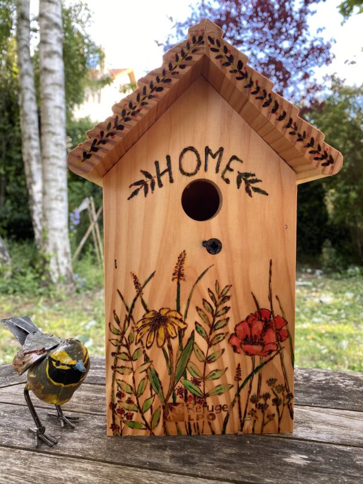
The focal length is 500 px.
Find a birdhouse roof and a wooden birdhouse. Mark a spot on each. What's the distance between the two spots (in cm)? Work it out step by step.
Birdhouse roof: pixel (230, 88), depth: about 30.8 cm
Wooden birdhouse: pixel (201, 244), depth: about 32.4 cm
Offset in the image plane: about 9.9 cm
Depth offset = 32.4 - 30.8 = 1.6 cm
Distance = sqrt(offset in the image plane^2 + depth offset^2) = sqrt(9.9^2 + 1.6^2) = 10.0 cm
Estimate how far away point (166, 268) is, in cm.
32.2
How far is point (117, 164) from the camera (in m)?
0.319
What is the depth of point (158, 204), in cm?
32.0
